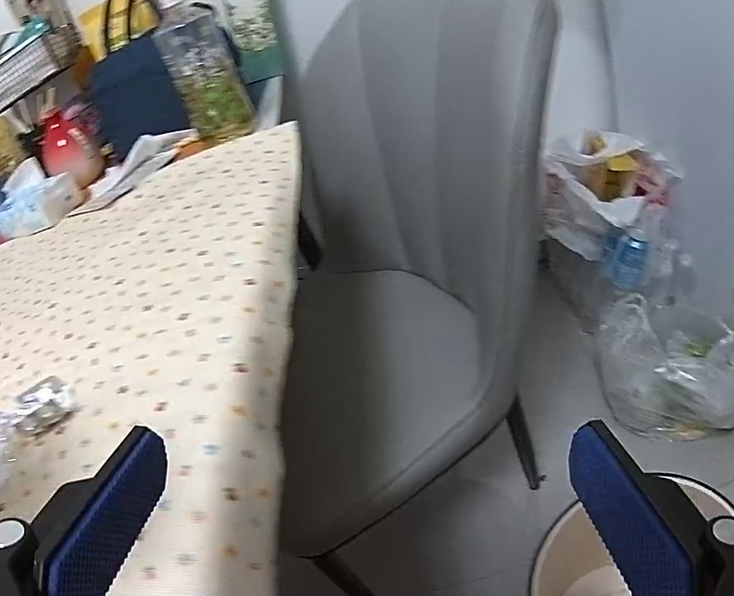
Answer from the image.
[request] How long would a straight line from the spot at pixel [621, 502] to the spot at pixel [565, 283] be? Answer in mm. Just the number.
[reply] 1243
[request] What is the distance between the camera and the spot at pixel [112, 59]? Answer in mm. Just the number.
[reply] 667
[request] Tell which is farther away: the spot at pixel [448, 529] or the spot at pixel [621, 502].
[reply] spot at pixel [448, 529]
[request] Estimate how far from the lens the spot at pixel [565, 283] is. Answer in mm. Just the number.
[reply] 1237
[request] Judge whether the spot at pixel [216, 278] lies more than 500 mm away from the camera.
[reply] No.
